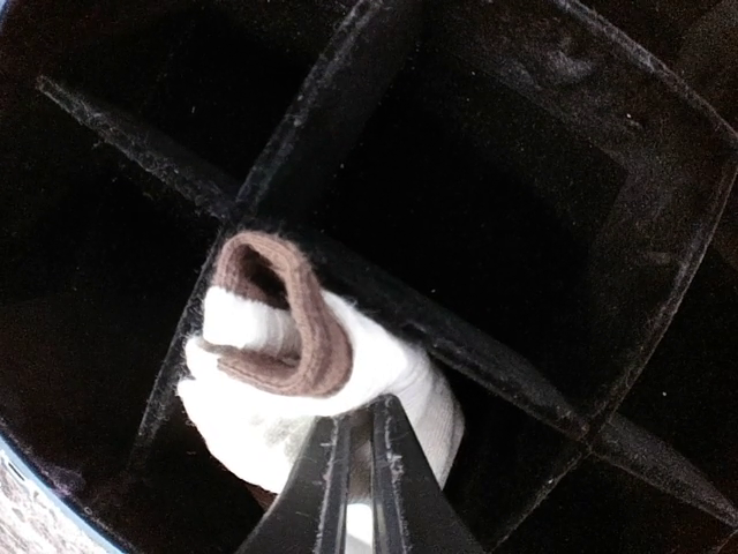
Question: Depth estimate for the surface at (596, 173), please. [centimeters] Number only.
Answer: 10.9

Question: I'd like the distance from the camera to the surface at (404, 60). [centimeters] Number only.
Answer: 11.0

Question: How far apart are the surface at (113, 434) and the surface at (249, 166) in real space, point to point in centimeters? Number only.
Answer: 9.5

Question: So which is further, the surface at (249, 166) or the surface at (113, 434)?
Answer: surface at (249, 166)

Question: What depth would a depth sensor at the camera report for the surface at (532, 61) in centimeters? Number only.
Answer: 8.8

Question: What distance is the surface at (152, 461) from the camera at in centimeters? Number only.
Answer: 8.7

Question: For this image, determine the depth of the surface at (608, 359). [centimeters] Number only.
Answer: 7.5

